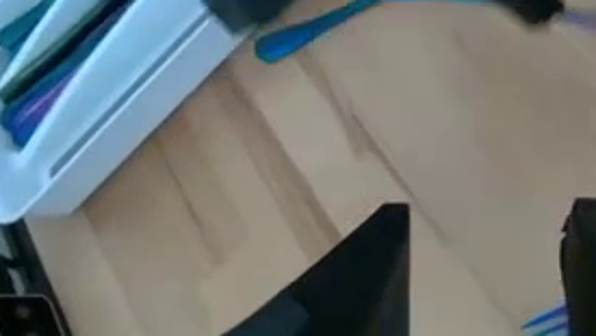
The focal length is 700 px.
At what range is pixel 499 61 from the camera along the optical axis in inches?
14.98

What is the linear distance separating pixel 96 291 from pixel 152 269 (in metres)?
0.044

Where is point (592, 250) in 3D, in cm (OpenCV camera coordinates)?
(3.7, 1.0, 8.4)

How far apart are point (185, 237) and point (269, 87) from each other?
4.20 inches

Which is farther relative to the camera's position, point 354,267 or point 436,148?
point 436,148

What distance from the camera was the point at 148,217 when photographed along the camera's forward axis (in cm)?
47.7

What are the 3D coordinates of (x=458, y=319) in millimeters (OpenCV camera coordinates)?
(84, 79, 364)

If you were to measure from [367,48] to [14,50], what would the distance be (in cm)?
28.1

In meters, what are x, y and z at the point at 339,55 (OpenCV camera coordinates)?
(0.026, -0.070, 0.433)

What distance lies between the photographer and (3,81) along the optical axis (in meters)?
0.536

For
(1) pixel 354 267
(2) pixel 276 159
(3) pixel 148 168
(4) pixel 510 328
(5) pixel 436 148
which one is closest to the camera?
(1) pixel 354 267

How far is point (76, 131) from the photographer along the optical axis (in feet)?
1.651

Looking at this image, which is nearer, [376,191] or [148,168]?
[376,191]

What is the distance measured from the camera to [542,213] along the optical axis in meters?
0.352

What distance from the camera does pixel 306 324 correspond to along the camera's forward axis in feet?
0.222

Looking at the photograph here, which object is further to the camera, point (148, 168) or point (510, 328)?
point (148, 168)

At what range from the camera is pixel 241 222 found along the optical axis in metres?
0.441

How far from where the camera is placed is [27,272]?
51.7 cm

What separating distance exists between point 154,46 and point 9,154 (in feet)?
0.417

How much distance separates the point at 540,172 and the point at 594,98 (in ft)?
0.160

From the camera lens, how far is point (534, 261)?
13.80 inches

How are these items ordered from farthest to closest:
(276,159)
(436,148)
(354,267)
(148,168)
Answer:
(148,168) > (276,159) > (436,148) > (354,267)
